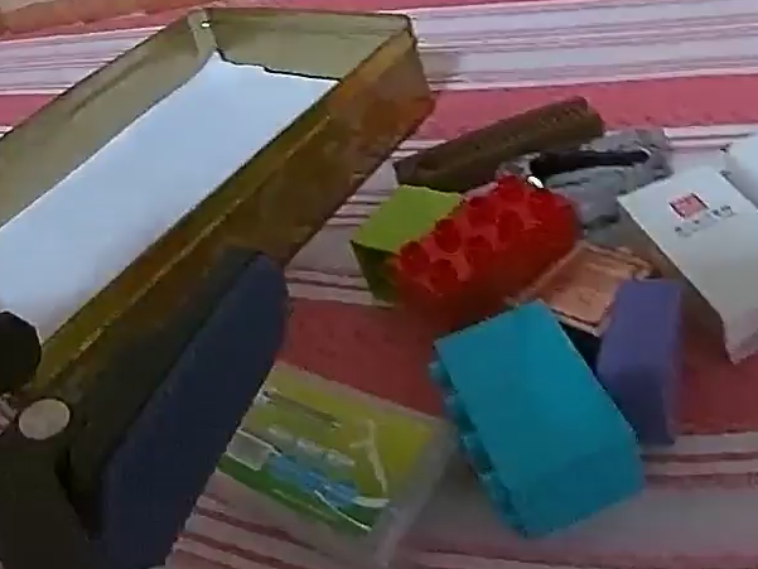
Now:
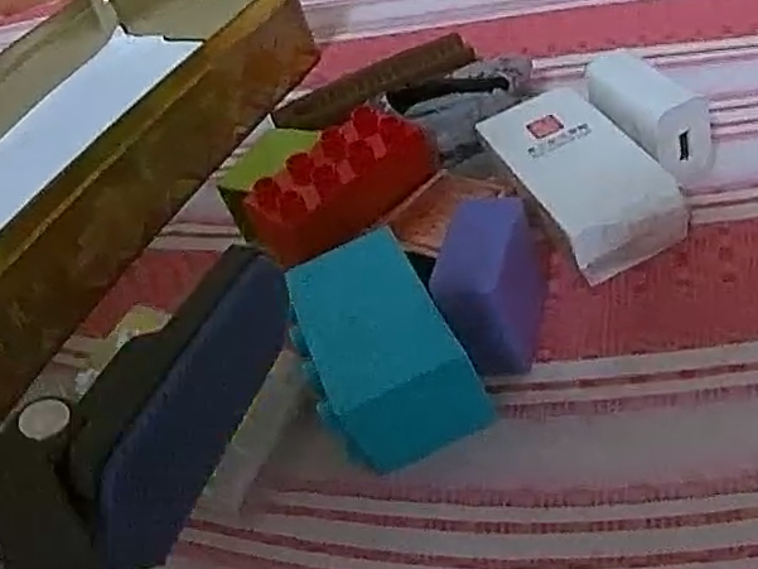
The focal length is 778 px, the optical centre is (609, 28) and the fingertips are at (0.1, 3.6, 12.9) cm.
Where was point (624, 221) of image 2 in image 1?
out of view
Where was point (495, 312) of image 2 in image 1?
[658, 390]
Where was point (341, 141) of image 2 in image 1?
[490, 210]
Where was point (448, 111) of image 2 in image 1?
[590, 183]
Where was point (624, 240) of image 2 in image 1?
out of view
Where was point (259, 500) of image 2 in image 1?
[406, 560]
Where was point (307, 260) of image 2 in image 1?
[459, 328]
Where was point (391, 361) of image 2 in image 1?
[561, 436]
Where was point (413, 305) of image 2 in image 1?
[576, 381]
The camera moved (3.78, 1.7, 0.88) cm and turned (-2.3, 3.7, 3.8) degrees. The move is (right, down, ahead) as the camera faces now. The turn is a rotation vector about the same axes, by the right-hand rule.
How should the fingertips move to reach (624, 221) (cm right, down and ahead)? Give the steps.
Same point in image 1: out of view, so can't triangulate
Estimated depth: about 23.4 cm
Right of the camera = (x - centre x) * depth / focal length = (624 - 609) * 23.4 / 778 = 0.5 cm
Down from the camera = (y - centre y) * depth / focal length = (221 - 28) * 23.4 / 778 = 5.8 cm
From the fingertips = (right, down, depth) - fingertips = (0.5, 5.8, 23.4) - (0.1, 3.6, 12.9) = (0.4, 2.2, 10.5) cm
Is that point where the fingertips would close? no
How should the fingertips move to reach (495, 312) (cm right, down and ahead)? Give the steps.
Same point in image 1: (658, 390)
Lens distortion: too large to triangulate
Estimated depth: about 19.7 cm
Right of the camera: about -3.1 cm
Down from the camera: about 7.6 cm
From the fingertips = (right, down, depth) - fingertips = (-3.1, 7.6, 19.7) - (0.1, 3.6, 12.9) = (-3.2, 4.0, 6.8) cm
Is that point where the fingertips would close? no
